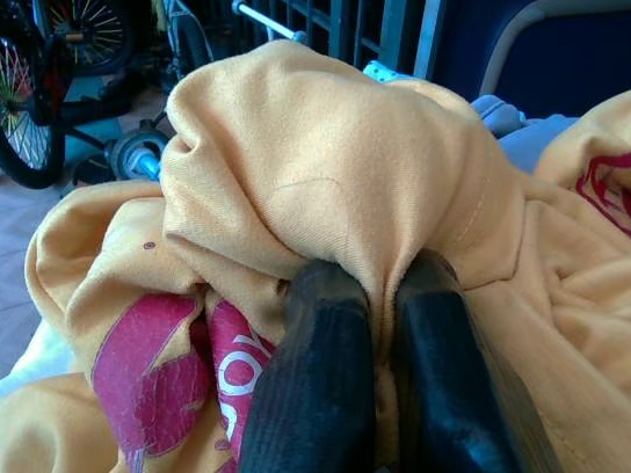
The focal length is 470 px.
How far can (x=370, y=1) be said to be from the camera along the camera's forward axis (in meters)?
1.105

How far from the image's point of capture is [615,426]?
0.081 meters

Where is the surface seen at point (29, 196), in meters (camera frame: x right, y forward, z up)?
(-0.785, 1.345, 0.110)

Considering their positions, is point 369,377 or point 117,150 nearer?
point 369,377

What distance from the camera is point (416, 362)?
0.065 m

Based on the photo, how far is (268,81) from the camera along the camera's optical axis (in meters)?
0.103

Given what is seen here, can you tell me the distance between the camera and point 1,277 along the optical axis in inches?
44.36

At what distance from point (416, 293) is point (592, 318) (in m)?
0.056

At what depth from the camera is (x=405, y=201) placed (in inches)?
3.34

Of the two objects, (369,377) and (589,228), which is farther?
(589,228)

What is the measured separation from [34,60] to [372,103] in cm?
151.2

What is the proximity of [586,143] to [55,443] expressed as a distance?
0.581 feet

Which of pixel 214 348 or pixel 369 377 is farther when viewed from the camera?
pixel 214 348

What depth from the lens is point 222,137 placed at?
0.101 meters

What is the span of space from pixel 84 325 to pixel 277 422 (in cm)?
7.0

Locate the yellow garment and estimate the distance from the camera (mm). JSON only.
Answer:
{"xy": [335, 169], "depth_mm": 86}

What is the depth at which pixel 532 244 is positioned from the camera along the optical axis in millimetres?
113

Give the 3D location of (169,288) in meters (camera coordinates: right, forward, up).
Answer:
(-0.031, 0.102, -0.011)
